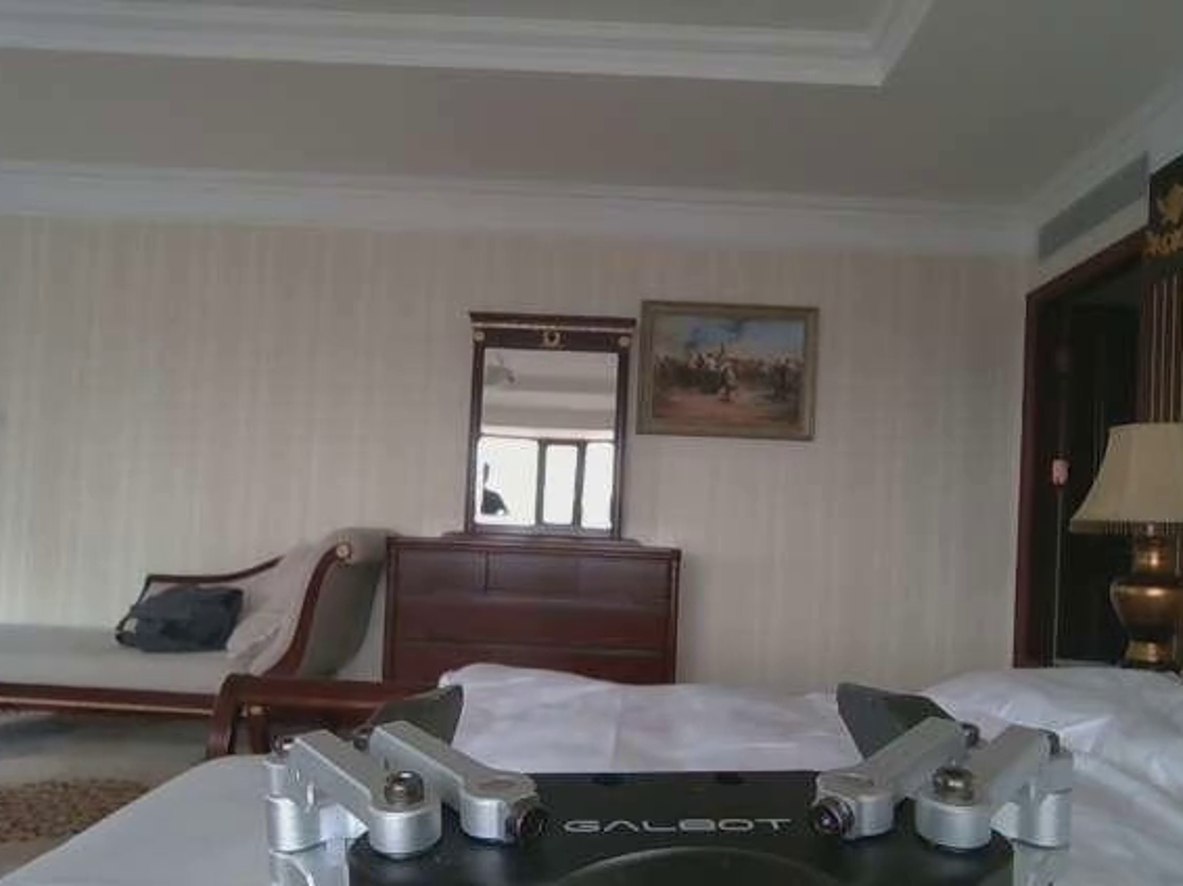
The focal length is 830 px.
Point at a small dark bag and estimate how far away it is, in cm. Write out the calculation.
Position in the image: (180, 619)
Opposite edges: (178, 586), (178, 650)
Apparent size = 650 - 586 = 64 px
Real size: about 25.9 cm
Depth = focal length * real size / apparent size = 830 * 25.9 / 64 = 335.9 cm
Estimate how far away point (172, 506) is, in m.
3.702
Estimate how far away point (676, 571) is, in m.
3.242
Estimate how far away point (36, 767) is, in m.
2.859
